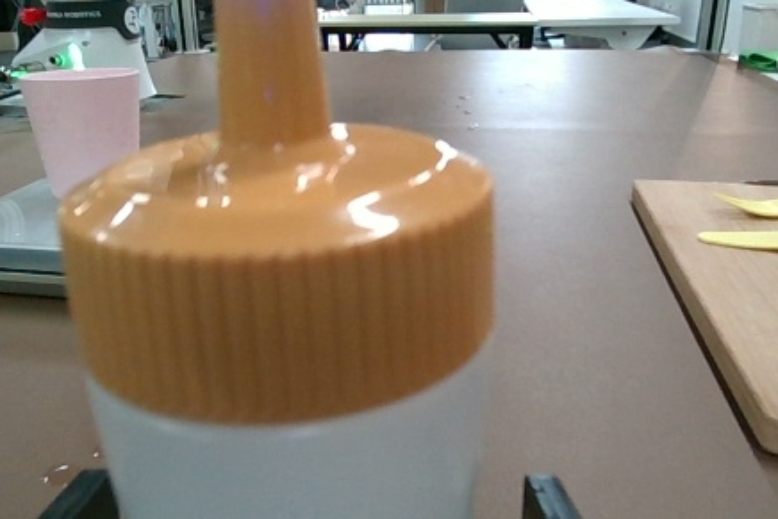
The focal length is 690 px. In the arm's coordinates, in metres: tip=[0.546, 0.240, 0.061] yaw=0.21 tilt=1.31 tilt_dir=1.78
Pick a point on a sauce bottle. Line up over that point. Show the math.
Sauce bottle: pixel (288, 395)
Where the gripper would land: below the picture
Error right in the picture ≈ 0.002 m
Error up in the picture ≈ -0.061 m (as if seen from straight overhead; perspective puts the point's pixel above the landing spot)
Picture right, in the arm's axes = (cos(yaw), sin(yaw)) = (cos(0.21), sin(0.21)) = (0.978, 0.208)
Picture up, in the arm's axes = (-sin(yaw), cos(yaw)) = (-0.208, 0.978)
Move = error right · picture right + error up · picture up = 0.002 · (0.978, 0.208) + (-0.061) · (-0.208, 0.978) = (0.015, -0.059) m
Target = tip + move = (0.546, 0.240) + (0.015, -0.059) = (0.561, 0.181) m
Length of the move = √(0.015² + (-0.059)²) = 0.061 m
Lined up already (within 0.02 m)? 0.061 ≥ 0.02, so no
